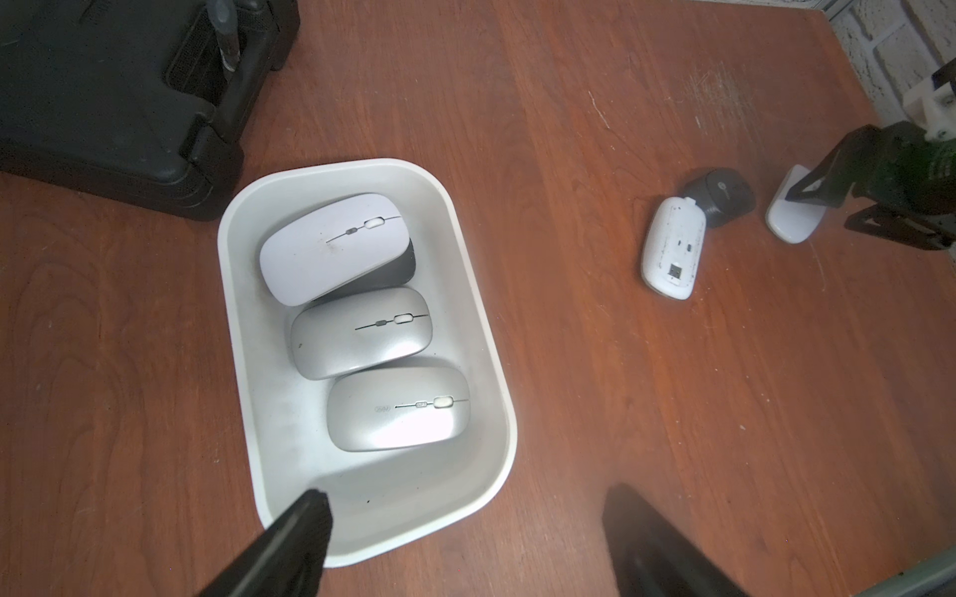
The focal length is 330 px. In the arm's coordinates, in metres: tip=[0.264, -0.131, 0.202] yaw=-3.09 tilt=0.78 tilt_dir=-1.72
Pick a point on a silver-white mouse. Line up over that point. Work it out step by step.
Silver-white mouse: pixel (353, 332)
Spot straight below the gripper: (428, 446)
Gap right in the image ≈ -0.061 m
Gap up in the image ≈ 0.079 m
Image right, in the arm's axes = (cos(yaw), sin(yaw)) = (cos(-3.09), sin(-3.09)) = (-0.999, -0.052)
Image up, in the arm's axes = (-sin(yaw), cos(yaw)) = (0.052, -0.999)
Move = gap right · image right + gap up · image up = -0.061 · (-0.999, -0.052) + 0.079 · (0.052, -0.999) = (0.065, -0.076) m
New position = tip + move = (0.264, -0.131) + (0.065, -0.076) = (0.329, -0.207) m
Distance to move = √(0.065² + (-0.076)²) = 0.100 m
Lined up already (within 0.02 m)? 0.100 ≥ 0.02, so no
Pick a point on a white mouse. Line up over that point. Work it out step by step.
White mouse: pixel (350, 237)
Spot straight below the gripper: (428, 446)
Gap right in the image ≈ -0.065 m
Gap up in the image ≈ 0.141 m
Image right, in the arm's axes = (cos(yaw), sin(yaw)) = (cos(-3.09), sin(-3.09)) = (-0.999, -0.052)
Image up, in the arm's axes = (-sin(yaw), cos(yaw)) = (0.052, -0.999)
Move = gap right · image right + gap up · image up = -0.065 · (-0.999, -0.052) + 0.141 · (0.052, -0.999) = (0.072, -0.137) m
New position = tip + move = (0.264, -0.131) + (0.072, -0.137) = (0.336, -0.268) m
Distance to move = √(0.072² + (-0.137)²) = 0.155 m
Lined up already (within 0.02 m)? 0.155 ≥ 0.02, so no
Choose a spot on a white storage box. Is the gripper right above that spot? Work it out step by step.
White storage box: pixel (403, 492)
Spot straight below the gripper: (428, 446)
Gap right in the image ≈ -0.017 m
Gap up in the image ≈ -0.032 m
Image right, in the arm's axes = (cos(yaw), sin(yaw)) = (cos(-3.09), sin(-3.09)) = (-0.999, -0.052)
Image up, in the arm's axes = (-sin(yaw), cos(yaw)) = (0.052, -0.999)
Move = gap right · image right + gap up · image up = -0.017 · (-0.999, -0.052) + (-0.032) · (0.052, -0.999) = (0.015, 0.033) m
New position = tip + move = (0.264, -0.131) + (0.015, 0.033) = (0.279, -0.098) m
Distance to move = √(0.015² + 0.033²) = 0.036 m
Lined up (within 0.02 m)? 0.036 ≥ 0.02, so no
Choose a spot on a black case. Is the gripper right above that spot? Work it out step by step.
Black case: pixel (124, 115)
Spot straight below the gripper: (428, 446)
Gap right in the image ≈ -0.219 m
Gap up in the image ≈ 0.210 m
Image right, in the arm's axes = (cos(yaw), sin(yaw)) = (cos(-3.09), sin(-3.09)) = (-0.999, -0.052)
Image up, in the arm's axes = (-sin(yaw), cos(yaw)) = (0.052, -0.999)
Move = gap right · image right + gap up · image up = -0.219 · (-0.999, -0.052) + 0.210 · (0.052, -0.999) = (0.230, -0.198) m
New position = tip + move = (0.264, -0.131) + (0.230, -0.198) = (0.494, -0.329) m
Distance to move = √(0.230² + (-0.198)²) = 0.303 m
Lined up (within 0.02 m)? 0.303 ≥ 0.02, so no
